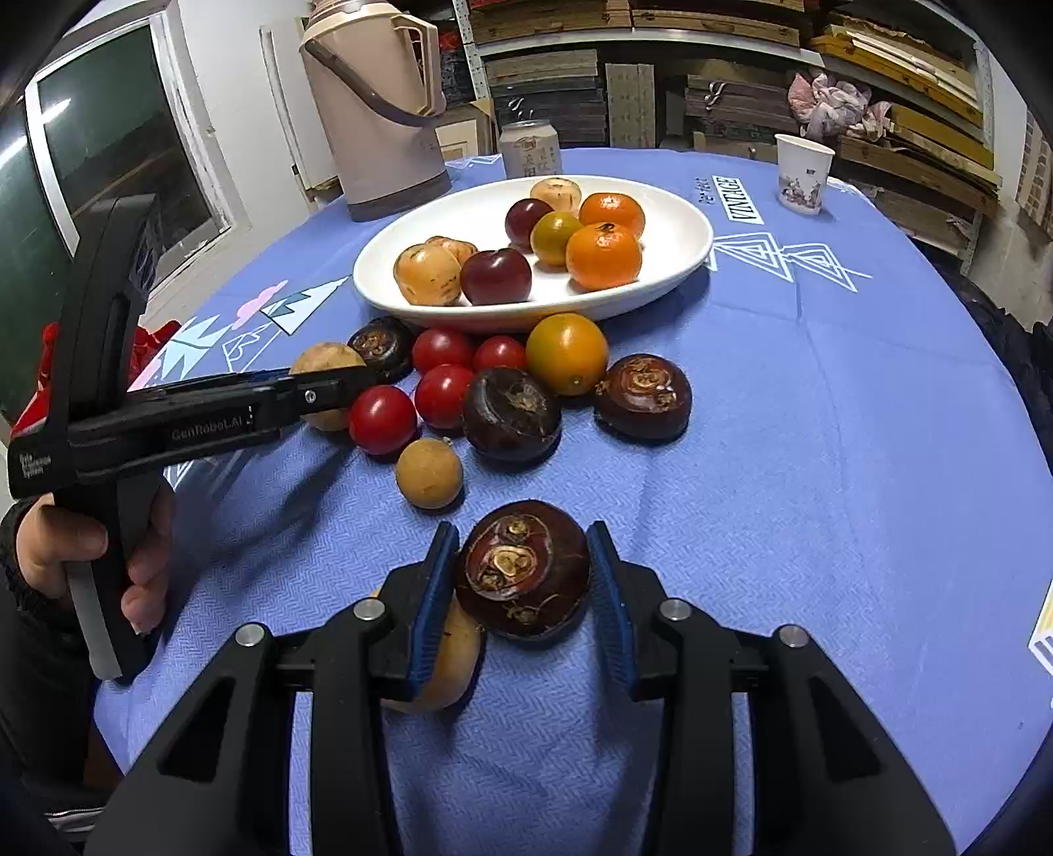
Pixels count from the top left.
Hey, how would you shift the yellow-orange fruit @ (568, 353) so it ends up where the small tan longan @ (430, 473) is? Use the camera's left/right, up/down and forward/back. Give it in centimeters. Left 5.4 cm / down 4.8 cm / back 1.9 cm.
Is the yellow-orange fruit @ (568, 353) narrow enough to grasp if the fingers open to 2 cm? Write 1 for yes and 0 for no. 0
